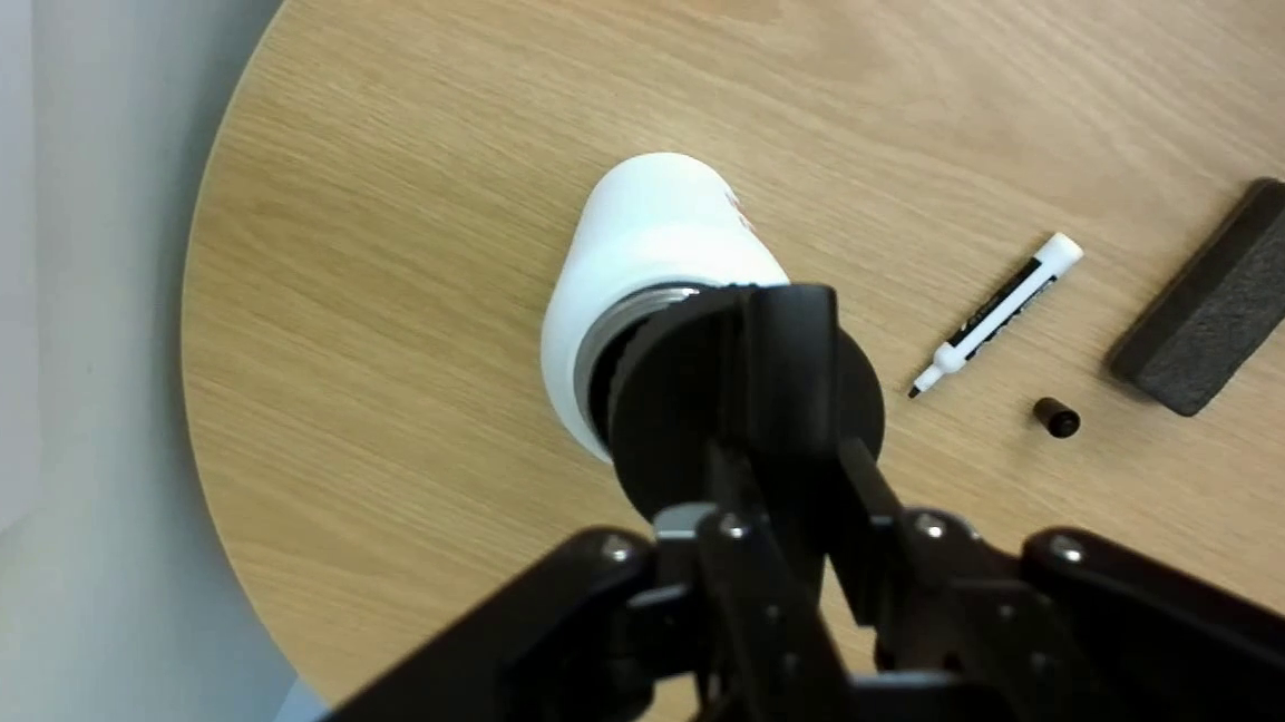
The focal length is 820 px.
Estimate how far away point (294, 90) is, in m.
0.42
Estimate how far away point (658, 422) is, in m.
0.19
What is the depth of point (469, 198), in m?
0.44
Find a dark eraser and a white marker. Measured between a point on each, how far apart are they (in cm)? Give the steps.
Dark eraser: pixel (1267, 257), depth ≈ 42.7 cm
White marker: pixel (1059, 252), depth ≈ 44.2 cm
Offset in the image plane ≈ 10.1 cm
Depth offset = 44.2 - 42.7 = 1.5 cm
Distance = sqrt(offset in the image plane^2 + depth offset^2) = sqrt(10.1^2 + 1.5^2) = 10.2 cm
